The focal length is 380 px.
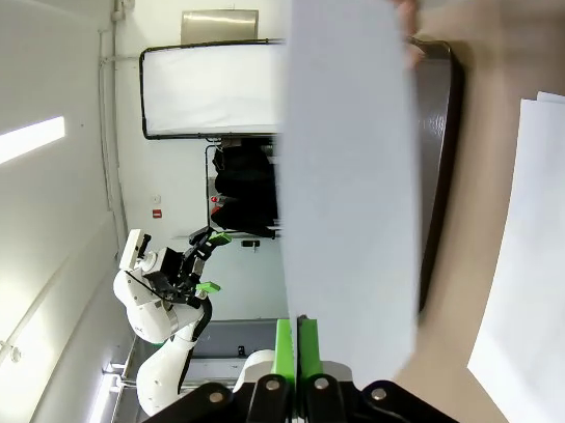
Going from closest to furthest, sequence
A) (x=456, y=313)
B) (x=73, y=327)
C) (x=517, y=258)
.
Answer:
(x=517, y=258)
(x=456, y=313)
(x=73, y=327)

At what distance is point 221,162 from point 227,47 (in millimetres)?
1223

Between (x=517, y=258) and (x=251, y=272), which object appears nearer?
(x=517, y=258)

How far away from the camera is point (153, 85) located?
3602 millimetres

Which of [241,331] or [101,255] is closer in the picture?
[101,255]

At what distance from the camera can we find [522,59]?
27.2 cm

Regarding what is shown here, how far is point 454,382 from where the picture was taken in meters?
0.393

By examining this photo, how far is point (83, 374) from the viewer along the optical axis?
9.351 feet

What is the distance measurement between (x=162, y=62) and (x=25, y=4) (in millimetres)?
1724

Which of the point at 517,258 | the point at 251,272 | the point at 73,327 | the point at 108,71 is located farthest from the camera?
the point at 251,272

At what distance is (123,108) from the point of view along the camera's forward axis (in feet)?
12.523

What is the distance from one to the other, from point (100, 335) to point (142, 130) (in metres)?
2.211

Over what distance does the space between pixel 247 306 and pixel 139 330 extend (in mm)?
4132

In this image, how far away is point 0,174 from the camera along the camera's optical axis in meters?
1.908

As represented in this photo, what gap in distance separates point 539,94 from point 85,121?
3724 mm

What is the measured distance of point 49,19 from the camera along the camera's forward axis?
227.7cm

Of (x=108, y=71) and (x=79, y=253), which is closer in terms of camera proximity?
(x=79, y=253)

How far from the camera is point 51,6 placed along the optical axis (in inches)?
88.45

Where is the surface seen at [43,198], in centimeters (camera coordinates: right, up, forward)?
(-183.9, 12.1, 247.2)

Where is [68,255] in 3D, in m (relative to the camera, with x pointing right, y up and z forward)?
(-1.853, -0.358, 2.854)

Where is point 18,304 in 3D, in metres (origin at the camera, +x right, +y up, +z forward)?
(-1.783, -0.595, 2.019)

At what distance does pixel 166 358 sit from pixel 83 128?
10.047 ft

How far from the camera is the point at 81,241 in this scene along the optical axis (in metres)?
3.131
